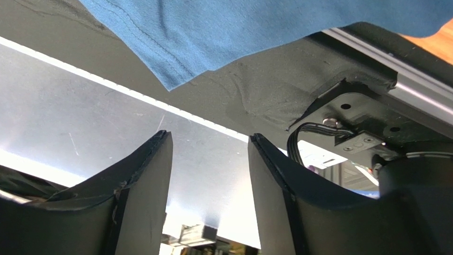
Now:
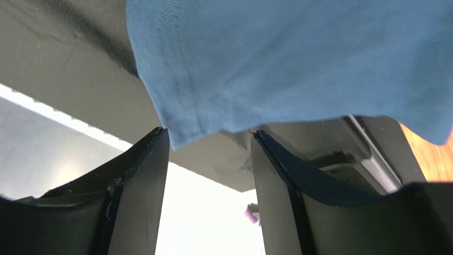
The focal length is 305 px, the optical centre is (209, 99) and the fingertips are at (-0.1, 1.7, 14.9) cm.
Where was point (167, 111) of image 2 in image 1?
[145, 54]
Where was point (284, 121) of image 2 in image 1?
[256, 52]
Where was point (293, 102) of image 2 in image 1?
[246, 28]
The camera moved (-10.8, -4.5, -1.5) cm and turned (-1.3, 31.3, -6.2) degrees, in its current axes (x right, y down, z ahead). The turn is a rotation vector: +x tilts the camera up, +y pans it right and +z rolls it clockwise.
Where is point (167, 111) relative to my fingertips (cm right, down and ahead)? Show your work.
In image 1: (145, 54)
Lens distortion: small
Without the rotation = (145, 54) rotated by (1.3, -31.3, 6.2) degrees = (-69, 10)
Disparity in x = -69 - 167 = -236 px
Pixels from centre = -69 - 209 = -278 px
Depth = (focal length * move right - pixels from centre * move ahead) / disparity = (305 * (-10.8) - (-278) * (-1.5)) / (-236) = (-3294 - 417) / (-236) = -3711 / (-236) = 15.7 cm
Right of the camera = (x - centre x) * depth / focal length = (167 - 209) * 15.7 / 305 = -2.2 cm
Down from the camera = (y - centre y) * depth / focal length = (111 - 99) * 15.7 / 305 = 0.6 cm
From the fingertips = (right, down, depth) - fingertips = (-2.2, 0.6, 15.7) - (-0.1, 1.7, 14.9) = (-2.1, -1.1, 0.8) cm
Between the fingers? maybe
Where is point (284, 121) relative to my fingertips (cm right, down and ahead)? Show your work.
In image 1: (256, 52)
Lens distortion: small
Without the rotation = (256, 52) rotated by (1.3, -31.3, 6.2) degrees = (88, 38)
Disparity in x = 88 - 284 = -196 px
Pixels from centre = 88 - 209 = -121 px
Depth = (focal length * move right - pixels from centre * move ahead) / disparity = (305 * (-10.8) - (-121) * (-1.5)) / (-196) = (-3294 - 181.5) / (-196) = -3475.5 / (-196) = 17.7 cm
Right of the camera = (x - centre x) * depth / focal length = (284 - 209) * 17.7 / 305 = 4.4 cm
Down from the camera = (y - centre y) * depth / focal length = (121 - 99) * 17.7 / 305 = 1.3 cm
From the fingertips = (right, down, depth) - fingertips = (4.4, 1.3, 17.7) - (-0.1, 1.7, 14.9) = (4.5, -0.4, 2.8) cm
Between the fingers? no
